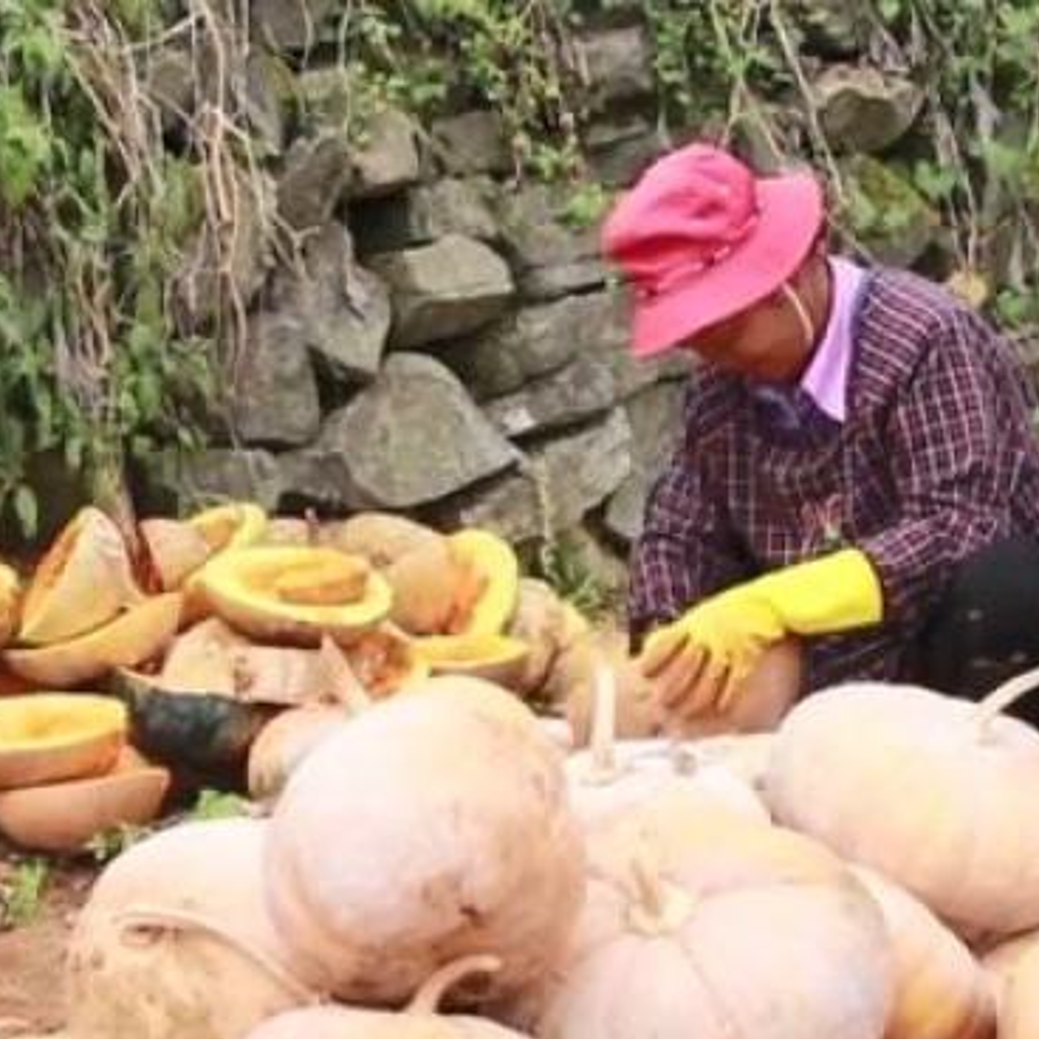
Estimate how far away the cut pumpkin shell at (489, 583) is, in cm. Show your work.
Opposite edges: (482, 529), (492, 637)
Real size ≈ 21.4 cm
Size in the image = sqrt((492 - 482)^2 + (637 - 529)^2) = 108 px
Focal length ≈ 3110 px
Depth = focal length * real size / size in the image = 3110 * 21.4 / 108 = 616.2 cm
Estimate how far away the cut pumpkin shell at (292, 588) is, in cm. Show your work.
Opposite edges: (195, 594), (393, 594)
Real size ≈ 36.0 cm
Size in the image = 393 - 195 = 198 px
Depth = focal length * real size / size in the image = 3110 * 36.0 / 198 = 565.5 cm
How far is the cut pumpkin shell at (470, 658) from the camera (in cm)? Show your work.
Opposite edges: (409, 648), (527, 666)
Real size ≈ 22.6 cm
Size in the image = sqrt((527 - 409)^2 + (666 - 648)^2) = 119 px
Depth = focal length * real size / size in the image = 3110 * 22.6 / 119 = 590.6 cm
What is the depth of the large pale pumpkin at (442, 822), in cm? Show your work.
Opposite edges: (420, 683), (418, 991)
Real size ≈ 28.4 cm
Size in the image = sqrt((420 - 418)^2 + (991 - 683)^2) = 308 px
Depth = focal length * real size / size in the image = 3110 * 28.4 / 308 = 286.8 cm
